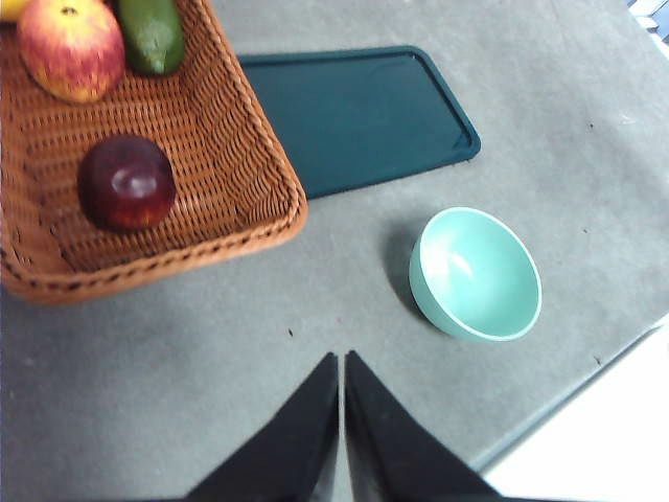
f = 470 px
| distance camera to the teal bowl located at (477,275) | 46.0 centimetres |
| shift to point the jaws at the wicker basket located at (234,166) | 8.9 centimetres left, 0.0 centimetres up |
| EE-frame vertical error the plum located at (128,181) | 0.7 centimetres up |
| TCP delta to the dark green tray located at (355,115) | 1.3 centimetres right, 3.0 centimetres up, 41.5 centimetres forward |
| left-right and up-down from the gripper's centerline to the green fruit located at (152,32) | 15.0 centimetres left, 10.1 centimetres up |
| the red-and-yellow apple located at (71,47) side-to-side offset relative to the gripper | 18.6 centimetres left |
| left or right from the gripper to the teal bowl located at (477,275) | right |
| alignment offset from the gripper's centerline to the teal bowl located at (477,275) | 12.9 centimetres right, 11.2 centimetres down |
